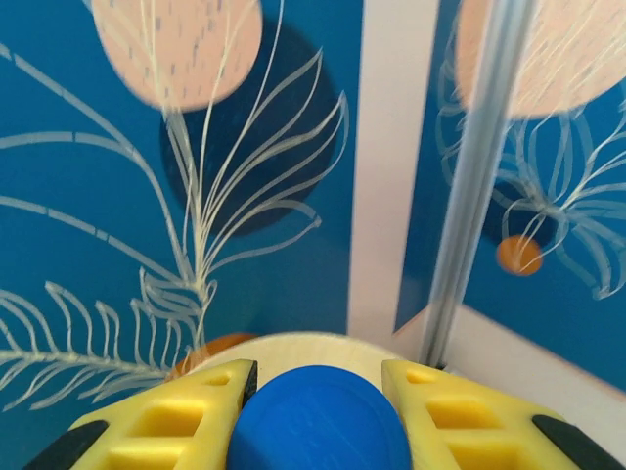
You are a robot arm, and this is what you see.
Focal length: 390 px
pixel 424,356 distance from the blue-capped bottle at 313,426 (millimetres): 710
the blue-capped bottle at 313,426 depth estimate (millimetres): 66
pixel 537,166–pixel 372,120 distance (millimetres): 260
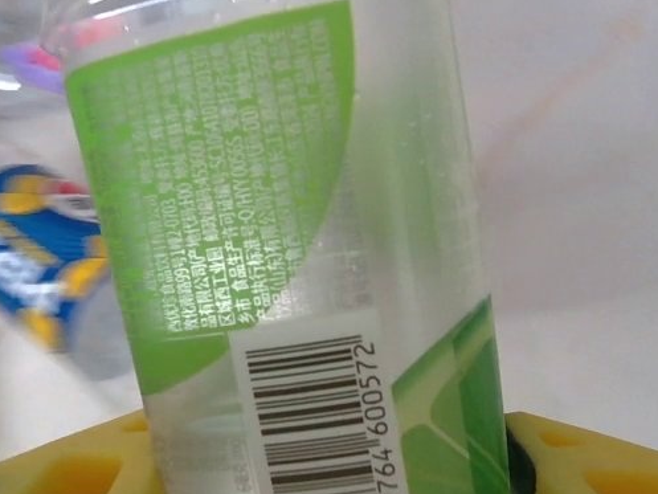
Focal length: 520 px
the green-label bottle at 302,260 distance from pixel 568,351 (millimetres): 152
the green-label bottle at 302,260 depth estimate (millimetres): 57
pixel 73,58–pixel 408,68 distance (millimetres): 39
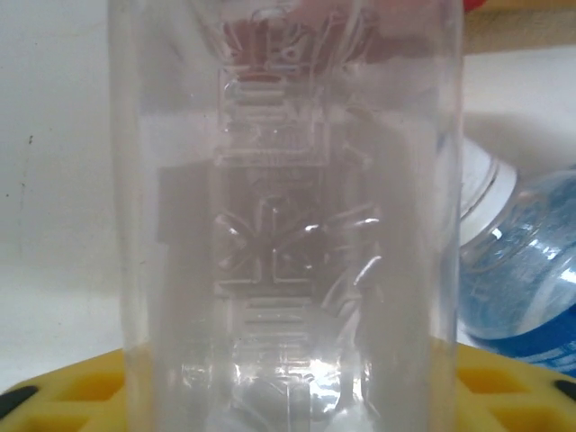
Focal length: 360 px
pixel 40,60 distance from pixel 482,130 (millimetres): 170
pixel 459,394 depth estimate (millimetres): 60
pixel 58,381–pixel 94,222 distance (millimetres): 83
